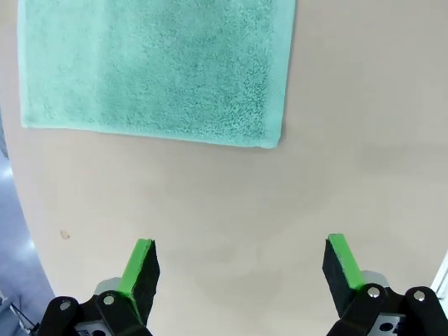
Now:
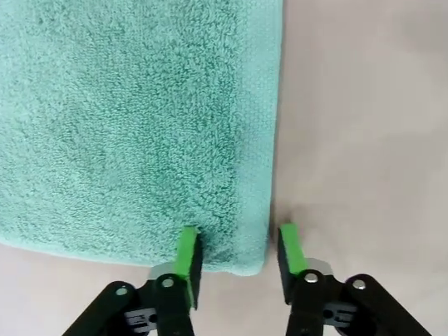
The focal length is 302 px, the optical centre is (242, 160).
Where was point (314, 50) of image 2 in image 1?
[309, 10]
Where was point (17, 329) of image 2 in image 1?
[90, 214]
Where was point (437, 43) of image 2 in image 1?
[388, 6]
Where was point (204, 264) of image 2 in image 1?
[244, 138]
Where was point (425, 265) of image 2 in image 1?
[399, 165]
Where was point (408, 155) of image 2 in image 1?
[372, 74]
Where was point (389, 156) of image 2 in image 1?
[358, 73]
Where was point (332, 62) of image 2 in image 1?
[319, 17]
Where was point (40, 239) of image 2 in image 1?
[137, 123]
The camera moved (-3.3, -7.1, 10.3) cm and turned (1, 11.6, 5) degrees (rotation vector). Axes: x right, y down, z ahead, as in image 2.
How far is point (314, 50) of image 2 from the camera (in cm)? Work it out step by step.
Match in image 1: (309, 10)
Lens distortion: too large to triangulate
Depth by eye ≈ 12.3 cm
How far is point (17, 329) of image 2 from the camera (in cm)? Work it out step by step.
Match in image 1: (90, 214)
Lens distortion: too large to triangulate
Depth by eye ≈ 20.1 cm
